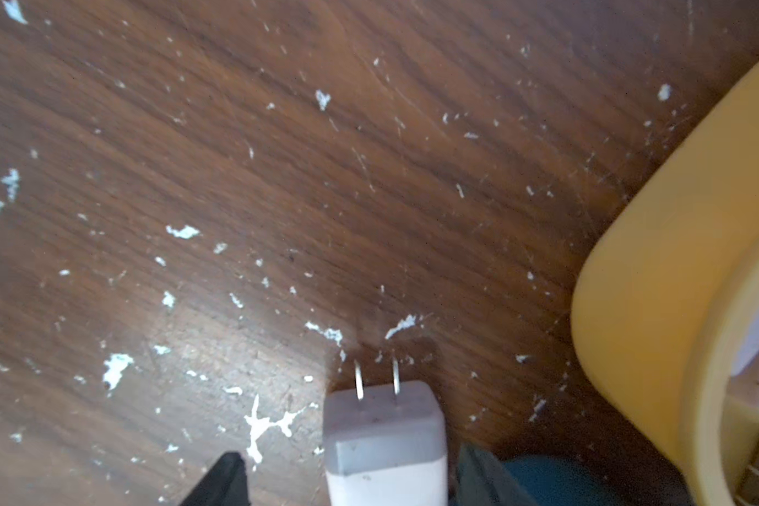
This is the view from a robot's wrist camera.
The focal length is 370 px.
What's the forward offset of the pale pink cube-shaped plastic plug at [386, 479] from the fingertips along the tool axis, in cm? 2.0
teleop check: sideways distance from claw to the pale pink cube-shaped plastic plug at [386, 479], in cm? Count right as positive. 1.5
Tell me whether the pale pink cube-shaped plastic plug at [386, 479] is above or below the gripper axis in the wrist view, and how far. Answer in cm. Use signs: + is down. 3.0
